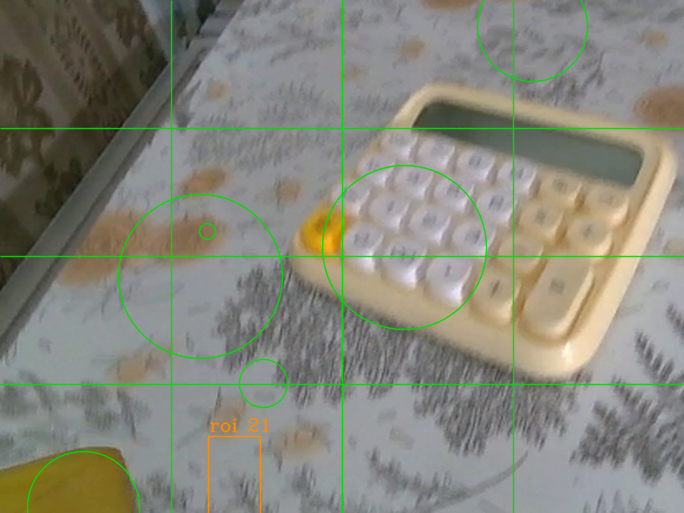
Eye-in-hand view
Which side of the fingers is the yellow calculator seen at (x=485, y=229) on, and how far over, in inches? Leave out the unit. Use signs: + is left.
-0.6
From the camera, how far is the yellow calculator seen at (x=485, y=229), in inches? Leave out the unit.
9.5
